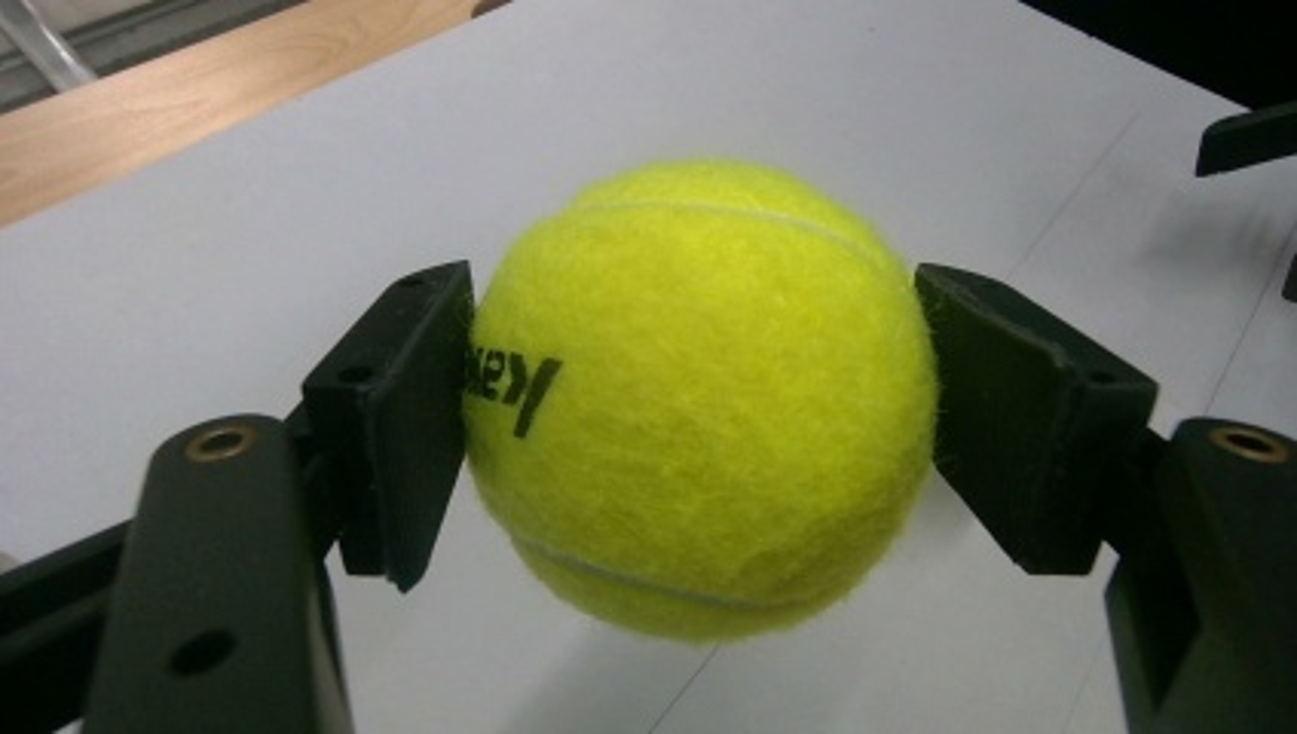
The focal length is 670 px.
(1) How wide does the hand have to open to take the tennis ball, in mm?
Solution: about 66 millimetres
